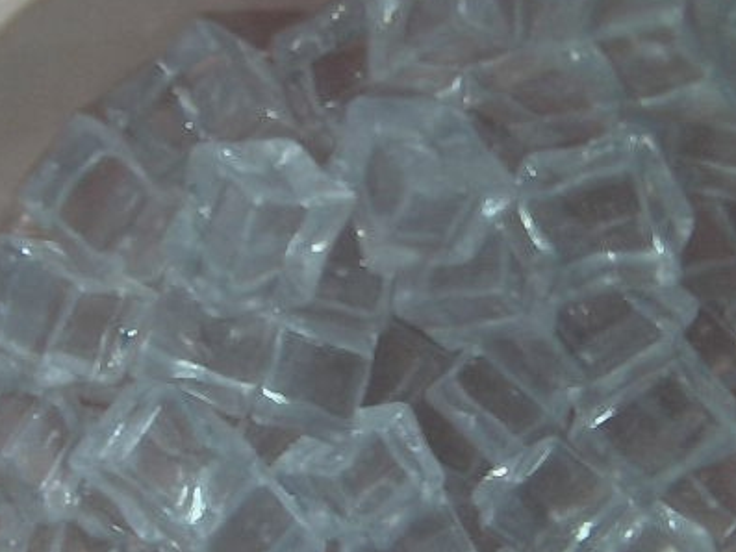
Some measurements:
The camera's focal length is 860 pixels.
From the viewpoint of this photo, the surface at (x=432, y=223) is 160 millimeters away.
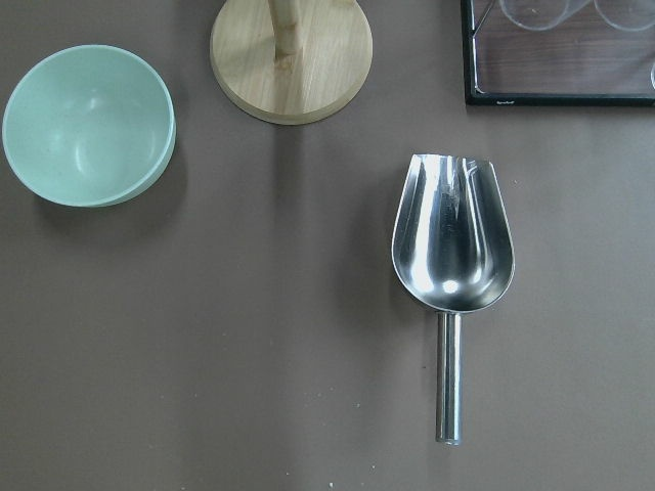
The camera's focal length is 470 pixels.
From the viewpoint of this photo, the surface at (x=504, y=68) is 438 millimeters away.
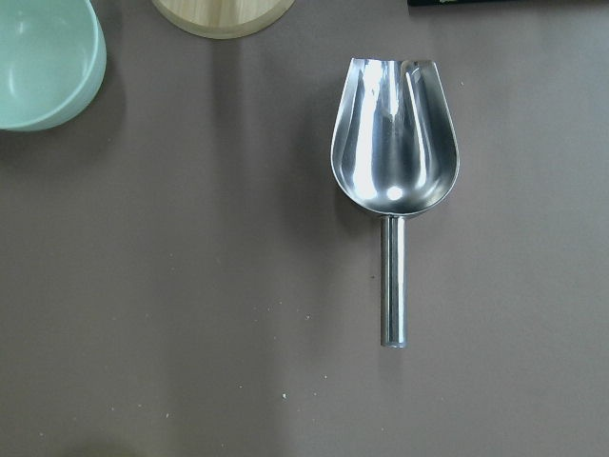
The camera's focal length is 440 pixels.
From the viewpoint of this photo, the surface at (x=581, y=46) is 382 millimeters away.
